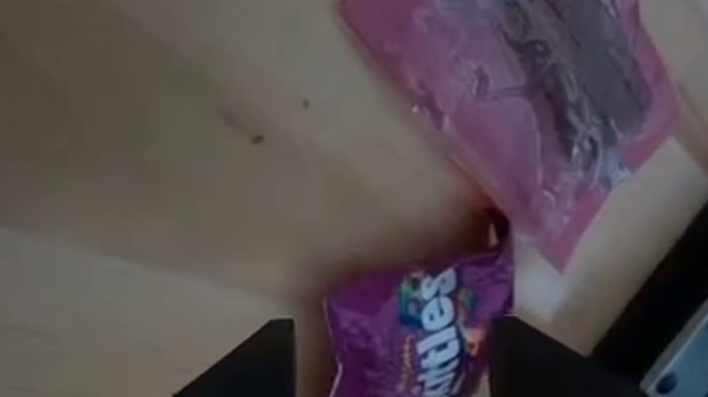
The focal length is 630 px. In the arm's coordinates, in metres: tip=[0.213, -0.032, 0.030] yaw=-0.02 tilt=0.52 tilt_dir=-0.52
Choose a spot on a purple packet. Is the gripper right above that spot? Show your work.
Purple packet: at (417, 361)
Where the gripper would land: (280, 214)
Offset right in the picture: about 0.032 m
Offset up in the picture: about -0.047 m
Picture right, in the arm's axes = (cos(yaw), sin(yaw)) = (cos(-0.02), sin(-0.02)) = (1.000, -0.020)
Picture up, in the arm's axes = (-sin(yaw), cos(yaw)) = (0.020, 1.000)
Move = offset right * picture right + offset up * picture up = 0.032 * (1.000, -0.020) + (-0.047) * (0.020, 1.000) = (0.031, -0.048) m
Target = tip + move = (0.213, -0.032) + (0.031, -0.048) = (0.244, -0.080) m
Length of the move = sqrt(0.031^2 + (-0.048)^2) = 0.057 m
Lined up (within 0.02 m)? 0.057 >= 0.02, so no
